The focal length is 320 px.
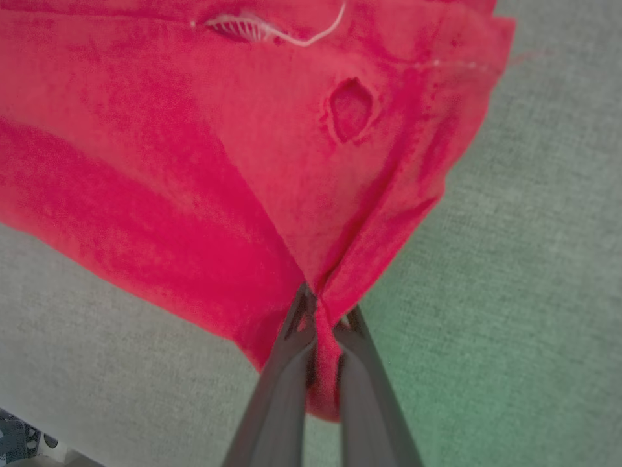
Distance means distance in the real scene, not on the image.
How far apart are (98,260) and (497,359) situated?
0.136 metres

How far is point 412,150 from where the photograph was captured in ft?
0.288

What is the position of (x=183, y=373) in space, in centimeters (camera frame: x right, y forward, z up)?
(-4.8, 11.9, -5.2)

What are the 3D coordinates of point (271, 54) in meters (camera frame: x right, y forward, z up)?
(-0.012, 0.092, 0.052)

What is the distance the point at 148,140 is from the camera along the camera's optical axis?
101 mm

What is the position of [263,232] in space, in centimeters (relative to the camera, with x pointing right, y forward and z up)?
(-1.5, 9.8, 0.0)

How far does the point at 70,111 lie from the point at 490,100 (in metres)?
0.133

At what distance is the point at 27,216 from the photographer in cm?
11.3

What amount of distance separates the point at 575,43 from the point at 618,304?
0.078 meters

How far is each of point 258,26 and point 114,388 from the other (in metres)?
0.140

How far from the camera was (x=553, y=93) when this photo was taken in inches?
3.48

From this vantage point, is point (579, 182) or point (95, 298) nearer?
point (579, 182)

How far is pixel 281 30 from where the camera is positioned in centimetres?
9.0

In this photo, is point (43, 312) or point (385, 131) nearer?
point (385, 131)

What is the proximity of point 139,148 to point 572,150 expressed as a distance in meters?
0.131

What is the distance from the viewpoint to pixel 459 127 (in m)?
0.088

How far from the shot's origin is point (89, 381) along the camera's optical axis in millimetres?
125

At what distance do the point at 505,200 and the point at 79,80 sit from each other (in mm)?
141

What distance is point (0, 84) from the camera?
0.108 metres

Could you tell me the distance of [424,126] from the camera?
0.285 ft
